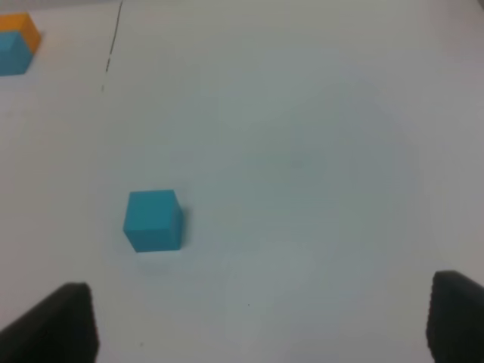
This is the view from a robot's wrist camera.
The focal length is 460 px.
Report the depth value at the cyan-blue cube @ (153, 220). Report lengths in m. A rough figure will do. about 0.39 m
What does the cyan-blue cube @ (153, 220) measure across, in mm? about 55 mm
